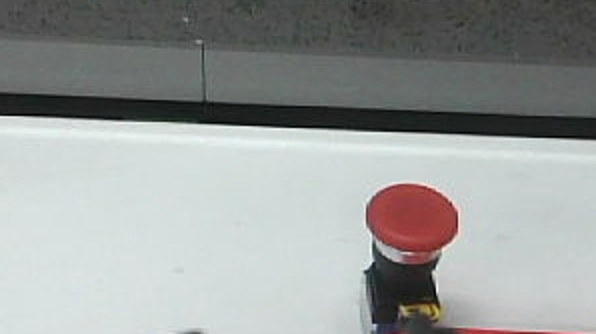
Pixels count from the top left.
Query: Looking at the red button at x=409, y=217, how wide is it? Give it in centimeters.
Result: 3.7 centimeters.
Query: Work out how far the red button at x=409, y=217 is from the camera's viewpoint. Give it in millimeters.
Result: 402 millimeters.
